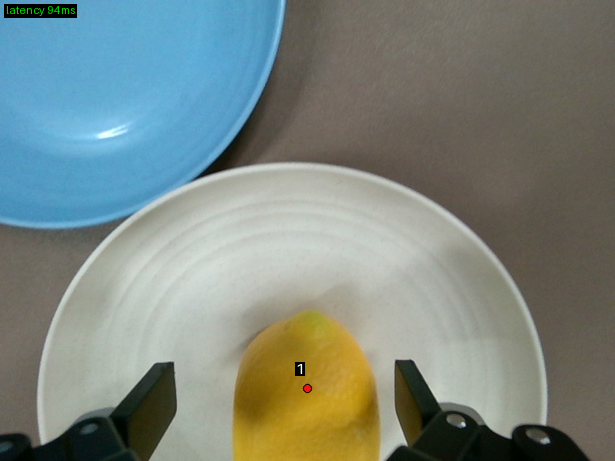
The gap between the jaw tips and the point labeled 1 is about 3.2 cm.
